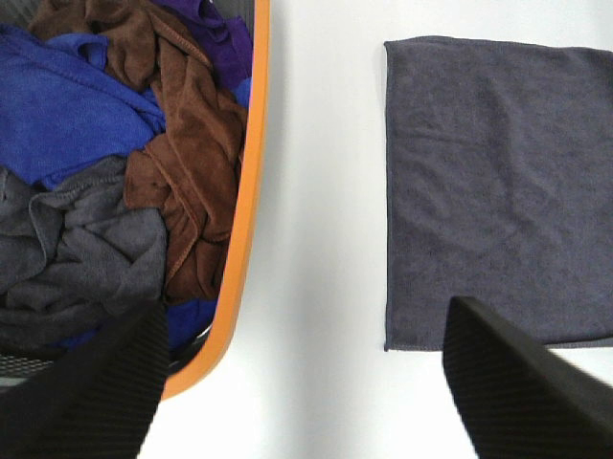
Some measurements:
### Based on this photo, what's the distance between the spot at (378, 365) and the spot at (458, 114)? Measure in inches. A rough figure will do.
11

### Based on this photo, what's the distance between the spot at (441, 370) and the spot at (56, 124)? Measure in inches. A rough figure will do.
16

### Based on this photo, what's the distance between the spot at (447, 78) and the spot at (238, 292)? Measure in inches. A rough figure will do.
15

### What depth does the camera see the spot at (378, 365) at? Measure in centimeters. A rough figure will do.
43

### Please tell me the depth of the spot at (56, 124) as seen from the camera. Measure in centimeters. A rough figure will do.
40

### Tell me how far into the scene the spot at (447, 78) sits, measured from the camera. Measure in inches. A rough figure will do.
20

